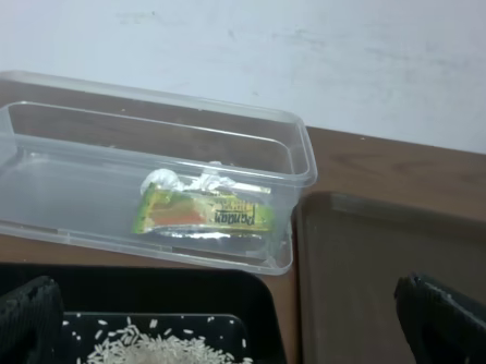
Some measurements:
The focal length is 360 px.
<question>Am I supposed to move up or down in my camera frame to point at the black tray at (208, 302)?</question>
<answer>down</answer>
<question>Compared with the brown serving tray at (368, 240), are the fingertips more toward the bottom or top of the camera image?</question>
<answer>bottom</answer>
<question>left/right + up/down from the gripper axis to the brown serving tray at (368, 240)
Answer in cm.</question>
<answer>right 15.2cm; down 16.3cm</answer>
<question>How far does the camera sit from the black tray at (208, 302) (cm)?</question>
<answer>about 27.2cm</answer>
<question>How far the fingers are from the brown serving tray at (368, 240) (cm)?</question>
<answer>about 32.5cm</answer>
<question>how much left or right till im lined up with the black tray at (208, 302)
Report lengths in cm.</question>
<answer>left 1.4cm</answer>
